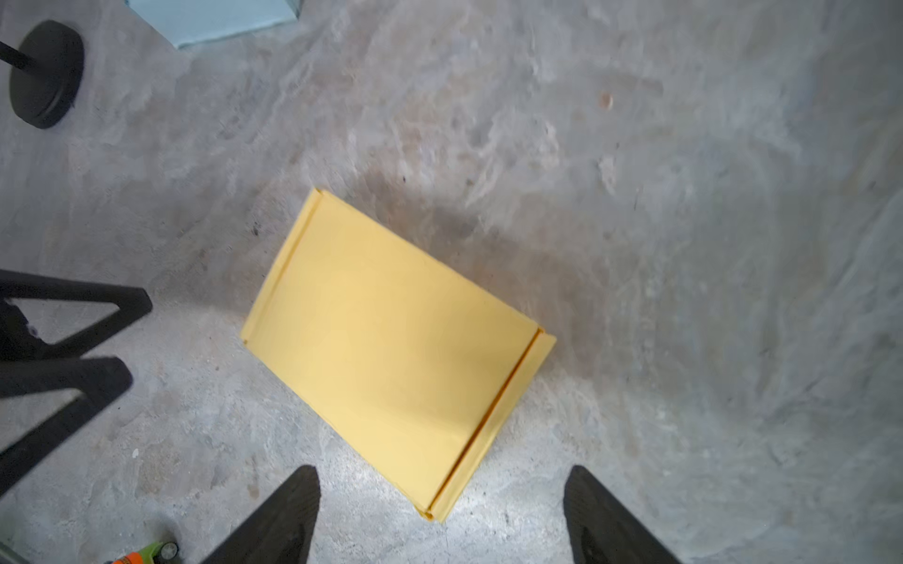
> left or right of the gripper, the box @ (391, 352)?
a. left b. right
a.
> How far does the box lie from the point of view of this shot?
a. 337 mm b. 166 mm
b.
